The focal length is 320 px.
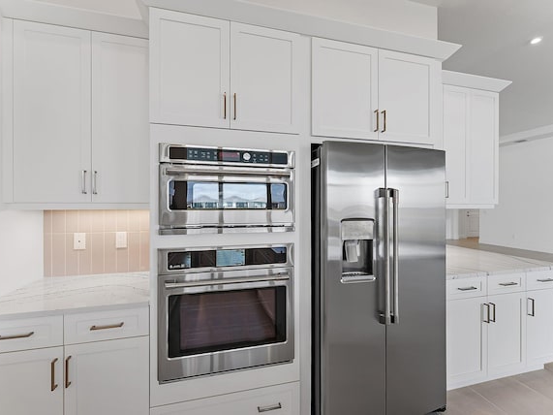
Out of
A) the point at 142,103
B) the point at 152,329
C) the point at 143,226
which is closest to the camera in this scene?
the point at 152,329

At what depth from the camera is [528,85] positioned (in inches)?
199

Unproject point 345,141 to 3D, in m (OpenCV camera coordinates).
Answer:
(0.44, -0.43, 2.04)

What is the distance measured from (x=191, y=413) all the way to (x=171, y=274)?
777 mm

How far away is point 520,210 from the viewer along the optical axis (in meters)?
8.60

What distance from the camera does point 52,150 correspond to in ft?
6.27

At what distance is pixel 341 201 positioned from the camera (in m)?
1.90

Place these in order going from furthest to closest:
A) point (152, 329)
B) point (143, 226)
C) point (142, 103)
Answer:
point (143, 226) → point (142, 103) → point (152, 329)

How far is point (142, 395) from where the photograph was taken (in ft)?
5.58

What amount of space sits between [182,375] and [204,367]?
12cm

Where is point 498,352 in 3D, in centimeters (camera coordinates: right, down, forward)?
(180, 117, 255)

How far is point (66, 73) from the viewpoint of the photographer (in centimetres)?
192

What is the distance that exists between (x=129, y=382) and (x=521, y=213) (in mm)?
10188

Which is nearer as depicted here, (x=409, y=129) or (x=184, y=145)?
(x=184, y=145)

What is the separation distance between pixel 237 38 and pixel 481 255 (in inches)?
122

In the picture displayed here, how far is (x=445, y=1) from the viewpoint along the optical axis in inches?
102

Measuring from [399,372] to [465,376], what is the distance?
33.0 inches

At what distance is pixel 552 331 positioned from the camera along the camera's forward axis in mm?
2735

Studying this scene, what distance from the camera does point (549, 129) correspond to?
7280mm

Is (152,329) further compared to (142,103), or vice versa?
(142,103)

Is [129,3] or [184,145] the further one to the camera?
[129,3]

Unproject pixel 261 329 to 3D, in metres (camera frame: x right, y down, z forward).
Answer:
(-0.09, 0.72, 1.87)

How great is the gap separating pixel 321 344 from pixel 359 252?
2.01 ft
